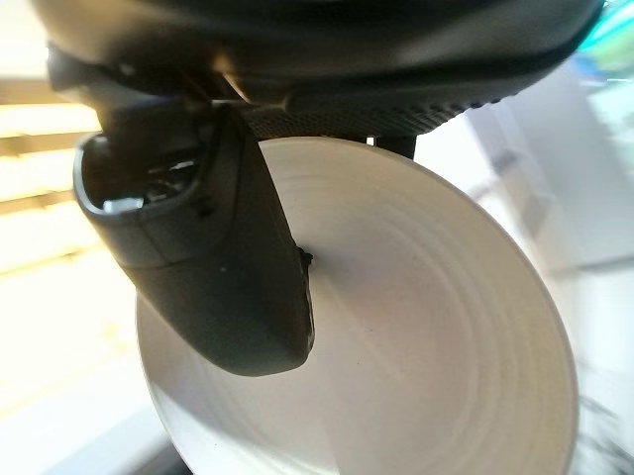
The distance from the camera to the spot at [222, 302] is 66 millimetres.
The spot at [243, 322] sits 71 millimetres from the camera.
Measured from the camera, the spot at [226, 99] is 49 millimetres away.
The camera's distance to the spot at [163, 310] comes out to 68 millimetres.
